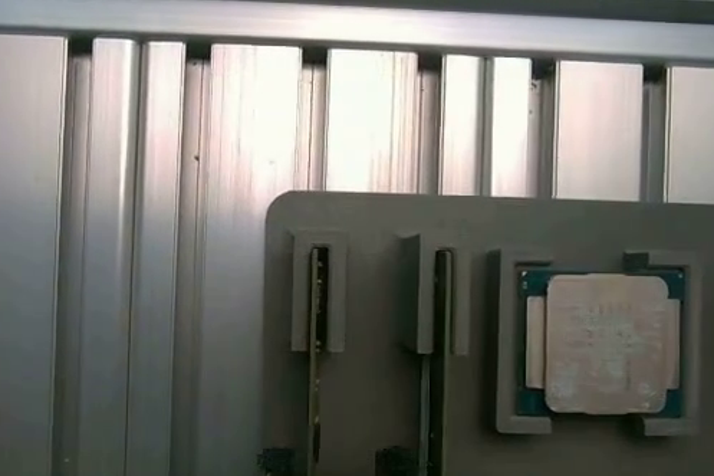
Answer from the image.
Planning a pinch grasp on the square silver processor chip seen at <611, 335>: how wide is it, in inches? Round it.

About 2 inches

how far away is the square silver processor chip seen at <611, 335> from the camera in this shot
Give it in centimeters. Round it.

About 17 centimeters

